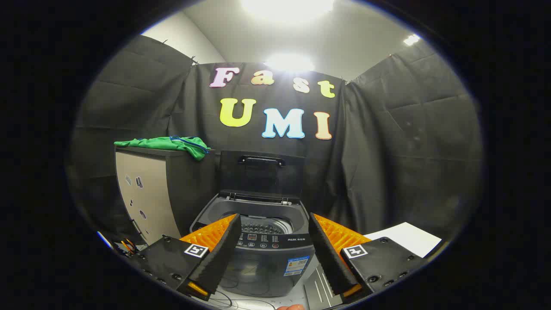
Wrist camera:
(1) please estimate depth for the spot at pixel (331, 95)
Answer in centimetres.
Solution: Its depth is about 123.1 centimetres.
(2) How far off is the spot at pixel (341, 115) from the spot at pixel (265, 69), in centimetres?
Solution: Around 93.9 centimetres.
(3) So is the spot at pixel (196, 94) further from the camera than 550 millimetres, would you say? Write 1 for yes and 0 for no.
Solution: 1
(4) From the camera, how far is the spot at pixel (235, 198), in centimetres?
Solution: Roughly 54.2 centimetres from the viewpoint.
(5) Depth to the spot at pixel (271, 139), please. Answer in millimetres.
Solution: It's 1142 millimetres away.
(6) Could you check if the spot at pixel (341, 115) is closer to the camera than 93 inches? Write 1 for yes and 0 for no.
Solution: 1
